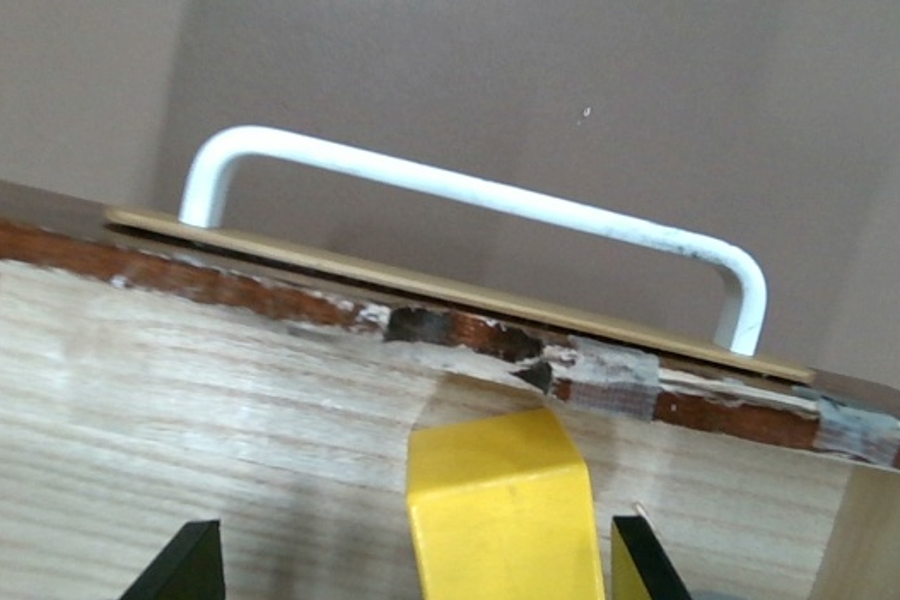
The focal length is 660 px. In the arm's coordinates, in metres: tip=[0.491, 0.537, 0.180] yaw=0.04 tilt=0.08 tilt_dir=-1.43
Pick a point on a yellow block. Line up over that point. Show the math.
Yellow block: pixel (501, 508)
Where the gripper would land: (419, 514)
Error right in the picture ≈ 0.021 m
Error up in the picture ≈ 0.001 m
Picture right, in the arm's axes = (cos(yaw), sin(yaw)) = (cos(0.04), sin(0.04)) = (0.999, 0.040)
Picture up, in the arm's axes = (-sin(yaw), cos(yaw)) = (-0.040, 0.999)
Move = error right · picture right + error up · picture up = 0.021 · (0.999, 0.040) + 0.001 · (-0.040, 0.999) = (0.021, 0.002) m
Target = tip + move = (0.491, 0.537) + (0.021, 0.002) = (0.512, 0.539) m
Distance to move = √(0.021² + 0.002²) = 0.021 m
Lined up already (within 0.02 m)? 0.021 ≥ 0.02, so no
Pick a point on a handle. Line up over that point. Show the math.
Handle: pixel (221, 154)
Where the gripper would land: (419, 514)
Error right in the picture ≈ -0.051 m
Error up in the picture ≈ 0.092 m
Picture right, in the arm's axes = (cos(yaw), sin(yaw)) = (cos(0.04), sin(0.04)) = (0.999, 0.040)
Picture up, in the arm's axes = (-sin(yaw), cos(yaw)) = (-0.040, 0.999)
Move = error right · picture right + error up · picture up = -0.051 · (0.999, 0.040) + 0.092 · (-0.040, 0.999) = (-0.055, 0.090) m
Target = tip + move = (0.491, 0.537) + (-0.055, 0.090) = (0.436, 0.627) m
Distance to move = √((-0.055)² + 0.090²) = 0.105 m
Lined up already (within 0.02 m)? 0.105 ≥ 0.02, so no
